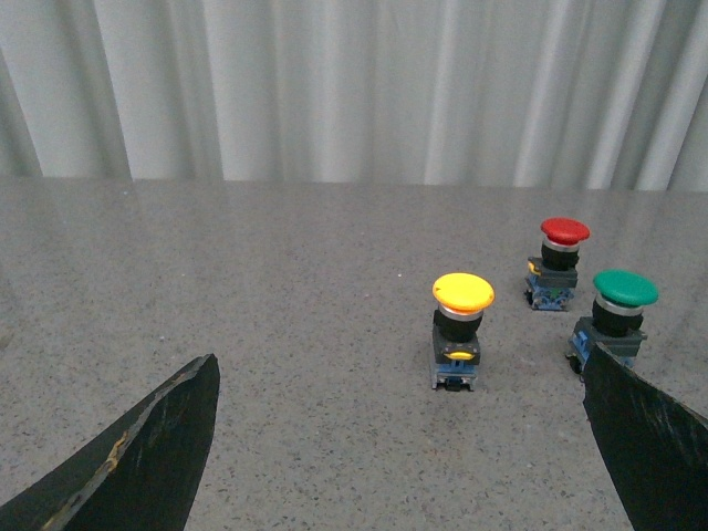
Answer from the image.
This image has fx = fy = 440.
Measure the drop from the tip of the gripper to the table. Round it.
around 6 in
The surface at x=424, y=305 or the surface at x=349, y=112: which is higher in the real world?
the surface at x=349, y=112
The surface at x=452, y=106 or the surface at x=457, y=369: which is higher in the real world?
the surface at x=452, y=106
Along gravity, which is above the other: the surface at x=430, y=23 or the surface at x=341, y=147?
the surface at x=430, y=23
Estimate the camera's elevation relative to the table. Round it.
around 9 in
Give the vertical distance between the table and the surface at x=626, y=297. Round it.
around 3 in
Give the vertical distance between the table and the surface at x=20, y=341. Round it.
around 0 in
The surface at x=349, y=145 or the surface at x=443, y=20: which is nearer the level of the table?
the surface at x=349, y=145
